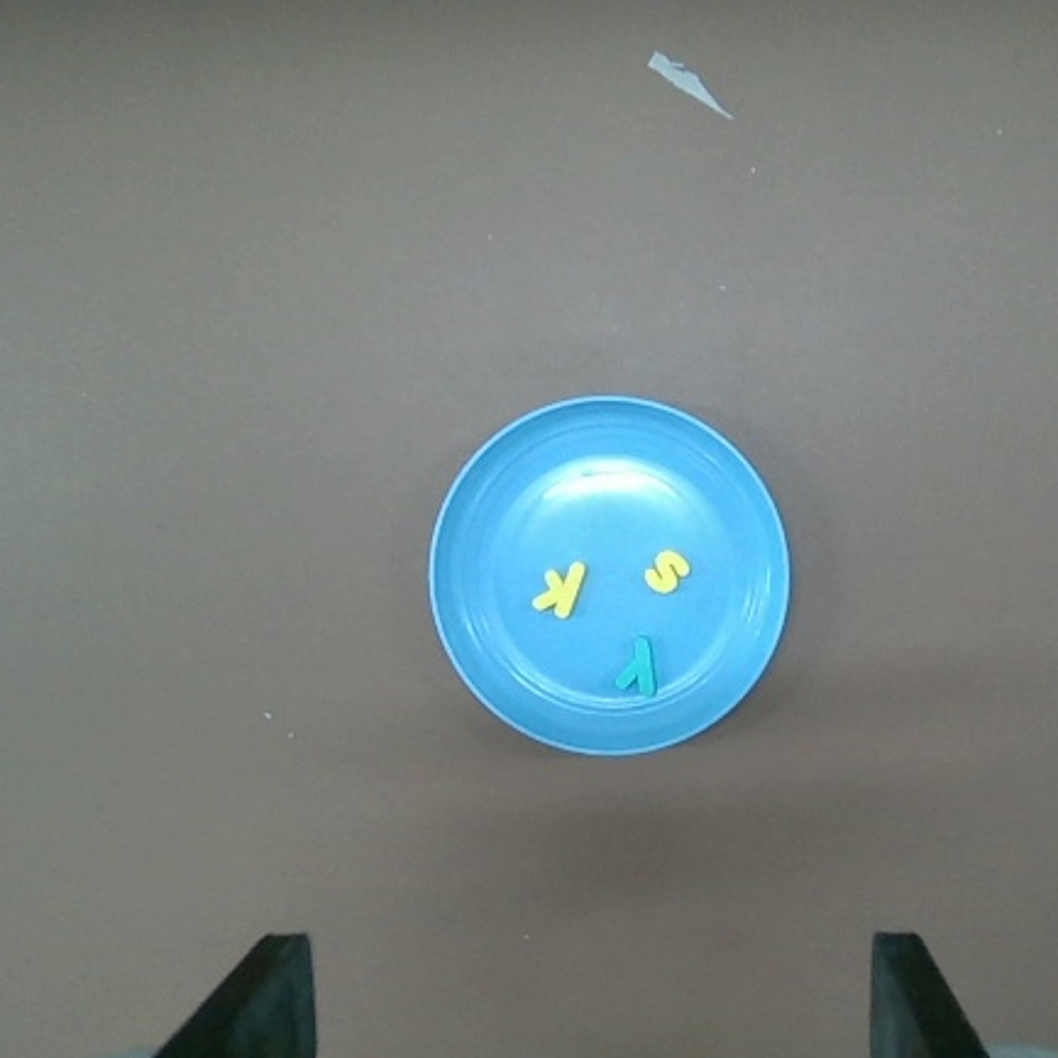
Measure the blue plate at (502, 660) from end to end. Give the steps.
Real size ≈ 19.8 cm
Opposite edges: (428, 576), (790, 576)
Size in pixels = 790 - 428 = 362 px
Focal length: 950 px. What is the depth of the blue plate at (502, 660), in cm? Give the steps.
Distance from the camera = focal length · real size / size in pixels = 950 · 19.8 / 362 = 52.0 cm
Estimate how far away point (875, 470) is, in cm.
53.4
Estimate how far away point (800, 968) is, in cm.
56.3
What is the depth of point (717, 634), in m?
0.536
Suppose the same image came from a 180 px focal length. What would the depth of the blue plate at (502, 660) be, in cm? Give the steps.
Distance from the camera = focal length · real size / size in pixels = 180 · 19.8 / 362 = 9.8 cm
